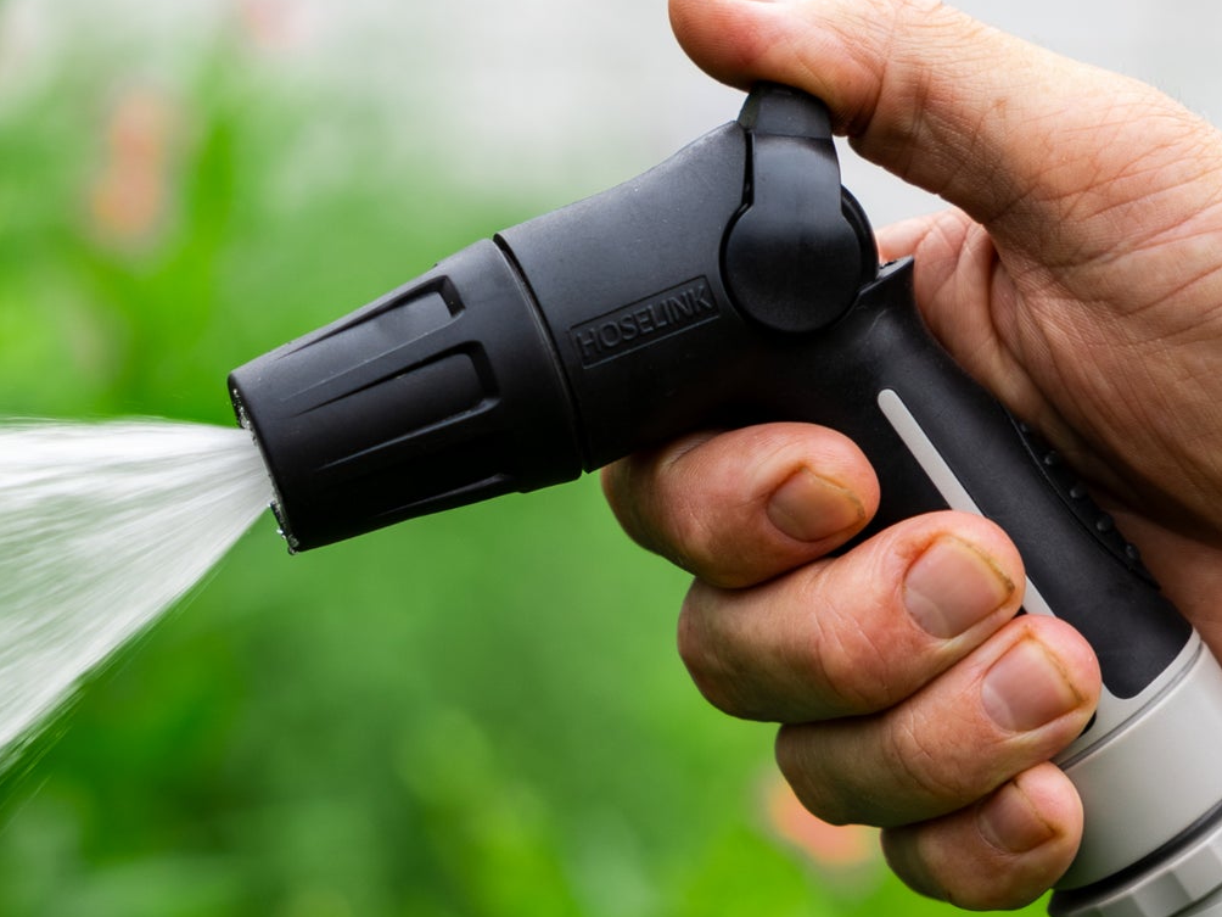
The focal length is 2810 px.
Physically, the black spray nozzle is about 8 cm in length.
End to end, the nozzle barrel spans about 4 cm.
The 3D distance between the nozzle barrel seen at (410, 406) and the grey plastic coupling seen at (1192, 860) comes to 11 cm.
